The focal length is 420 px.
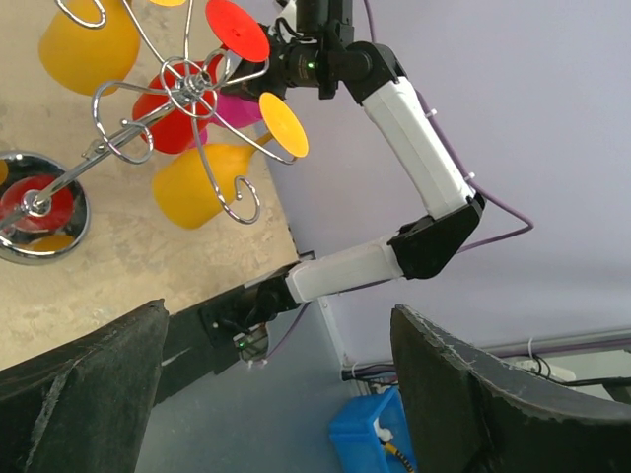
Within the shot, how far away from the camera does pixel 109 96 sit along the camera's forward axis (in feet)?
2.21

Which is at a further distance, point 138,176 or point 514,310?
point 514,310

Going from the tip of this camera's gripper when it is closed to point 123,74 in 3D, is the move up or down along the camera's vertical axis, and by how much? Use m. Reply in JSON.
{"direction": "up", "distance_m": 0.196}

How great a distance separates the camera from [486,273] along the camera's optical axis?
845 millimetres

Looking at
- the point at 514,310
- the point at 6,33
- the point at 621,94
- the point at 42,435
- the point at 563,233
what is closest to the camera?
the point at 42,435

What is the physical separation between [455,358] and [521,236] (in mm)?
791

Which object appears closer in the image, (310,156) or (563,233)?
(563,233)

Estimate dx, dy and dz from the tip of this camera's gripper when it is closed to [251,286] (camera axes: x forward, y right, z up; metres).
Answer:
(0.606, -0.102, -0.064)

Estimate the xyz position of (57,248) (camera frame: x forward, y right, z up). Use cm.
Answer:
(52.1, -32.7, -1.6)

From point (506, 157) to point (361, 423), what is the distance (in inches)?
23.37

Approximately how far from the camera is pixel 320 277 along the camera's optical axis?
655 millimetres

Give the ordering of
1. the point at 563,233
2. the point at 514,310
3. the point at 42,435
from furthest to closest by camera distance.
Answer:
the point at 514,310 > the point at 563,233 > the point at 42,435

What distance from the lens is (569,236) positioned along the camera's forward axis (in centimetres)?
76.4

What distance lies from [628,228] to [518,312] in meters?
0.24

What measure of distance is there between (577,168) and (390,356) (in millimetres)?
543

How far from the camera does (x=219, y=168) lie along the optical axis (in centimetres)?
44.8

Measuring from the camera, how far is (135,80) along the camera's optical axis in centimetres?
73.0

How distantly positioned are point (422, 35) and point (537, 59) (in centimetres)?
21.4

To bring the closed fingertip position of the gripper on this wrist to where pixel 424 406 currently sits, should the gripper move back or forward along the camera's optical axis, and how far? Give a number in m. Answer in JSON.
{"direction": "back", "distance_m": 0.039}

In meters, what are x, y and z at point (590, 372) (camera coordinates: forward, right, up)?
(0.764, 0.491, -0.245)

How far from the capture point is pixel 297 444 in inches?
31.83

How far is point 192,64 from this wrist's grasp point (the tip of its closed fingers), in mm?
299

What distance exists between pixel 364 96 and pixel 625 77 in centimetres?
46.8

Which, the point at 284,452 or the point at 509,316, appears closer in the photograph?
the point at 284,452

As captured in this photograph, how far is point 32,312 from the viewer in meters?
0.49

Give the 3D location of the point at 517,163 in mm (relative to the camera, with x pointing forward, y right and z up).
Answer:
(783, 368, 134)

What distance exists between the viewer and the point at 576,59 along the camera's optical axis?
71.1 centimetres
